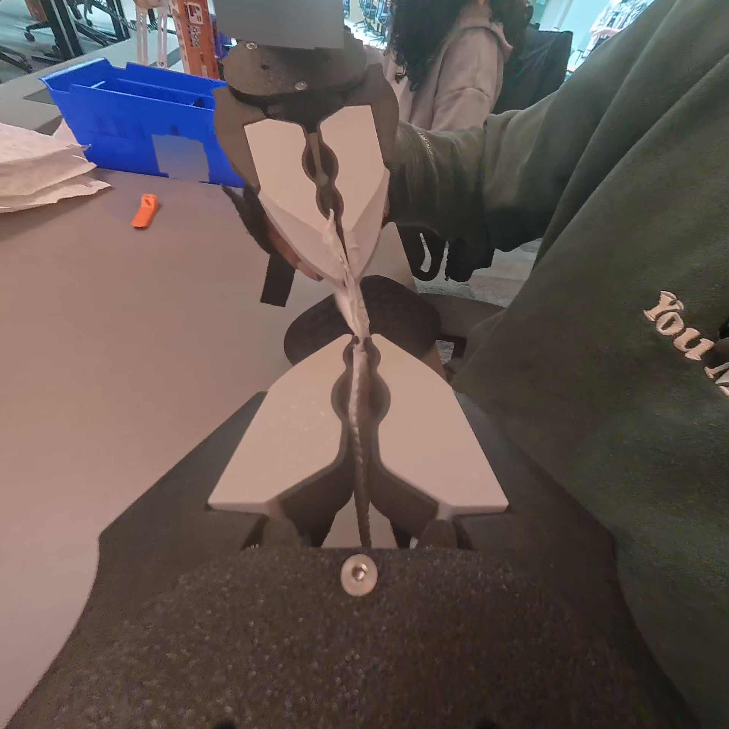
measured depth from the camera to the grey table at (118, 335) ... 28.8 cm
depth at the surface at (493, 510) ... 6.3 cm
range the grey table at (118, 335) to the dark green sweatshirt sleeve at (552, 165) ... 43.6 cm
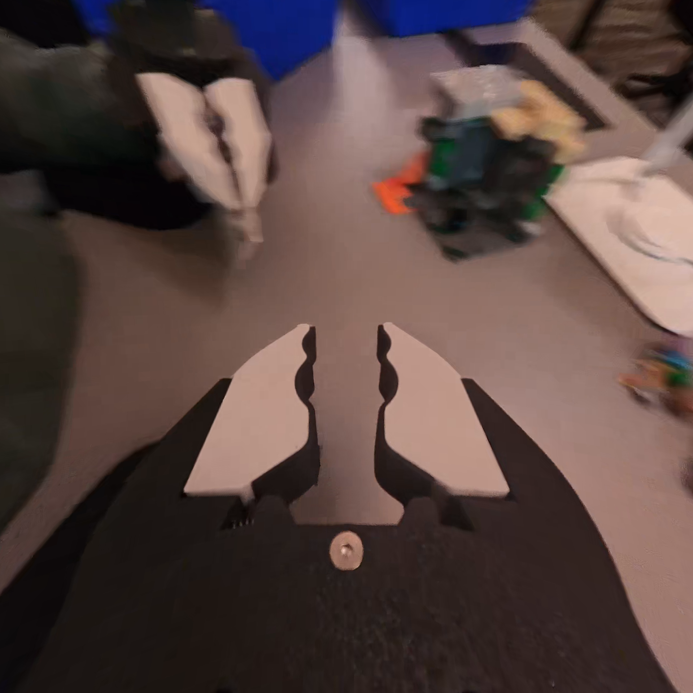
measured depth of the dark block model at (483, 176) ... 32.1 cm
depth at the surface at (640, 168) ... 33.0 cm
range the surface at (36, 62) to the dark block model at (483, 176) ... 41.5 cm
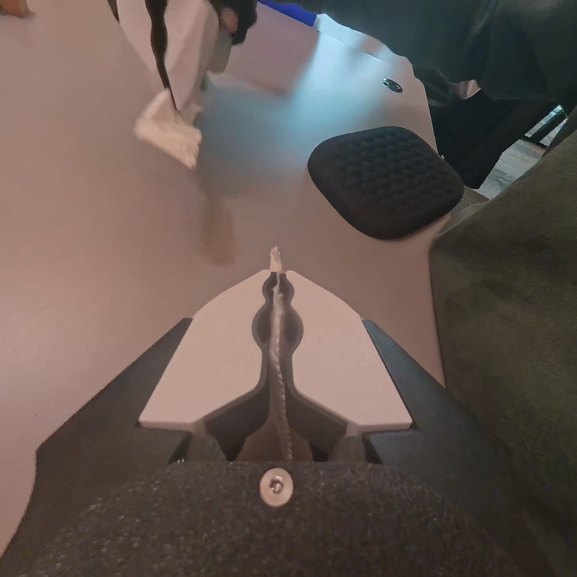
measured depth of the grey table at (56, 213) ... 17.7 cm
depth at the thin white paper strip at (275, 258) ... 15.5 cm
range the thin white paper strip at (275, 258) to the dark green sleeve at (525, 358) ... 17.6 cm
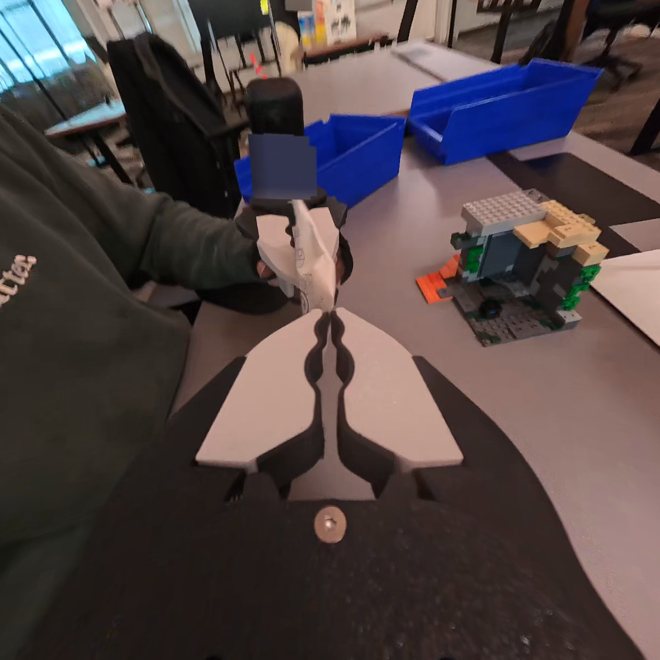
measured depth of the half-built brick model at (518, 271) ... 34.2 cm
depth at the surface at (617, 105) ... 236.1 cm
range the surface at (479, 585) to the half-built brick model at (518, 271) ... 38.2 cm
